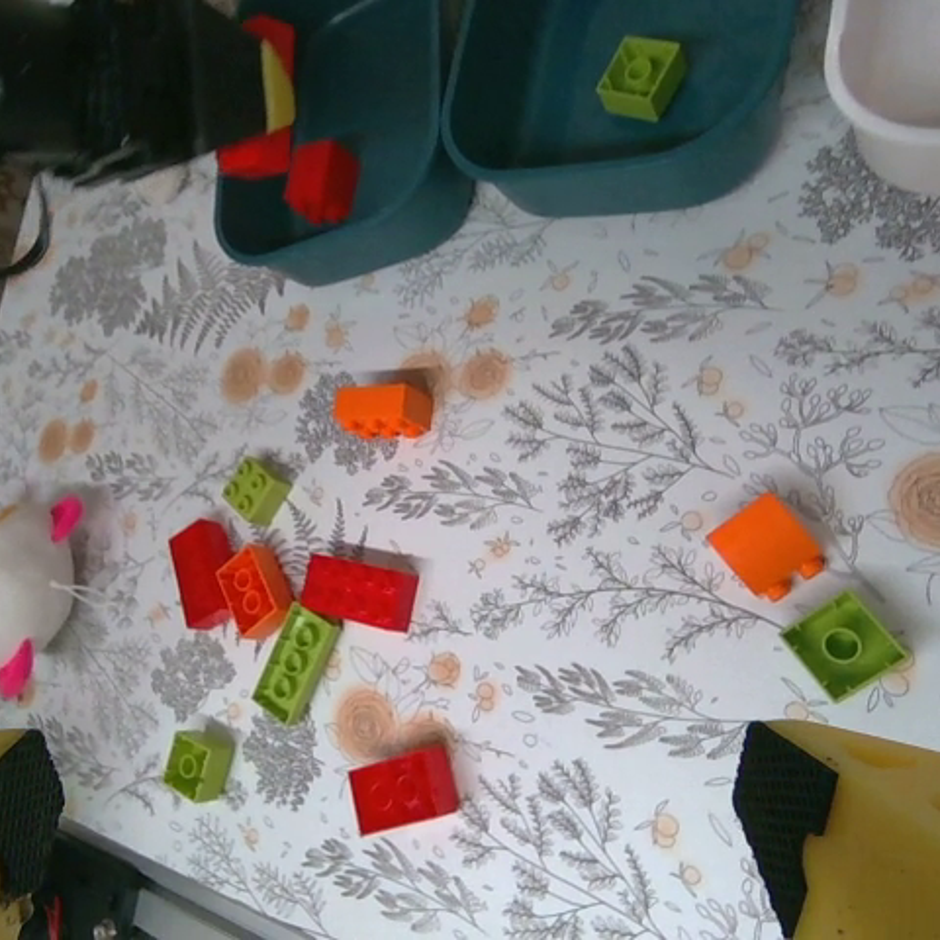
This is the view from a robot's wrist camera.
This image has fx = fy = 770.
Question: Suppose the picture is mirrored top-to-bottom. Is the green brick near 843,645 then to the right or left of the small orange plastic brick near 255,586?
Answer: Right

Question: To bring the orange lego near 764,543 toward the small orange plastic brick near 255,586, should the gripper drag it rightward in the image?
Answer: No

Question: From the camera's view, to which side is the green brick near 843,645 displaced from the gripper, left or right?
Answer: Right

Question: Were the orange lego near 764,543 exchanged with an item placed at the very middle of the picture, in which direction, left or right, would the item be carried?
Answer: Right

